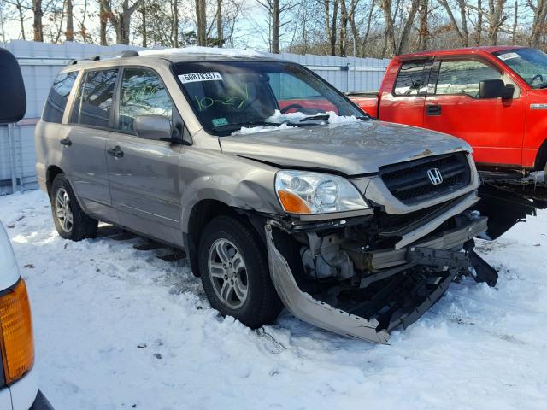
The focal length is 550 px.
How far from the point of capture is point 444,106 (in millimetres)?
7520

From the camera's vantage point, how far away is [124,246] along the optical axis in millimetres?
5730

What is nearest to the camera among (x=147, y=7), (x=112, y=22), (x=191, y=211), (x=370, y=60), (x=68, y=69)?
(x=191, y=211)

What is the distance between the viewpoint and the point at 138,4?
27000mm

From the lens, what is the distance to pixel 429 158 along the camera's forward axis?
3648mm

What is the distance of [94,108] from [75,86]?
566 mm

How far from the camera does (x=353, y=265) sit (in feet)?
10.9

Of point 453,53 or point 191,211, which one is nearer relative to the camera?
point 191,211

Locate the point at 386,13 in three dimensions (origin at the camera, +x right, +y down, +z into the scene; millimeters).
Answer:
(4336, -7346, 21125)

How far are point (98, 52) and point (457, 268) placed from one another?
28.4 feet

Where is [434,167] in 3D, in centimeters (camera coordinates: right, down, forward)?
(107, -25, 368)

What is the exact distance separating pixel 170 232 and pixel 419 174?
6.46 feet

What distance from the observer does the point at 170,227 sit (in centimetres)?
432

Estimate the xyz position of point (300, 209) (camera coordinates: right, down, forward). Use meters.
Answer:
(0.16, 0.03, 3.21)

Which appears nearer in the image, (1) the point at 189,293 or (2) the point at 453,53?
(1) the point at 189,293

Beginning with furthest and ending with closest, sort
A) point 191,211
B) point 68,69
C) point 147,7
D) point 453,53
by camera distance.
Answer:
1. point 147,7
2. point 453,53
3. point 68,69
4. point 191,211

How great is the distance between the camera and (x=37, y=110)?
934 cm

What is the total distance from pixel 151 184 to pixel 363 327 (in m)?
2.09

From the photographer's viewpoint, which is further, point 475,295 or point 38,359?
point 475,295

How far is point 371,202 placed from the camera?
3203 mm

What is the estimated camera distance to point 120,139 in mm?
4734

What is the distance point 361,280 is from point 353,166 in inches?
27.7

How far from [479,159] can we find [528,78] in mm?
1166
